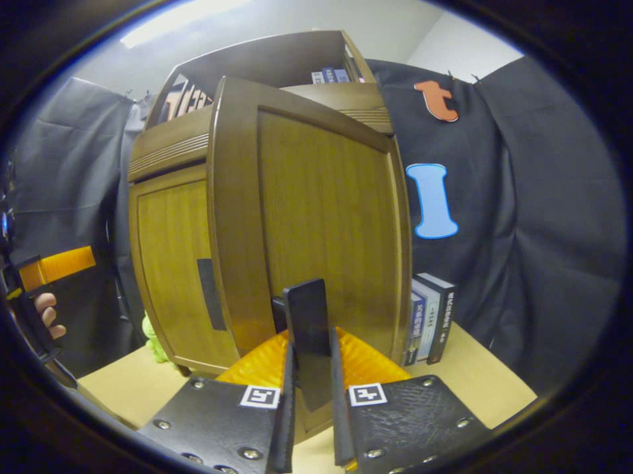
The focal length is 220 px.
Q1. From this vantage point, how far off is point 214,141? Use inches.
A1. ~4.4 in

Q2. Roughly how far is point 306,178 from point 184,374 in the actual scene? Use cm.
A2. ~62.3 cm

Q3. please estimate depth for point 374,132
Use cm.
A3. ~23.3 cm

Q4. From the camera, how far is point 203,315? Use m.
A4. ~0.304 m

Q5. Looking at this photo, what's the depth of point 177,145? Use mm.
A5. ~266 mm

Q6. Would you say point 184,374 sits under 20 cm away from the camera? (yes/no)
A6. No

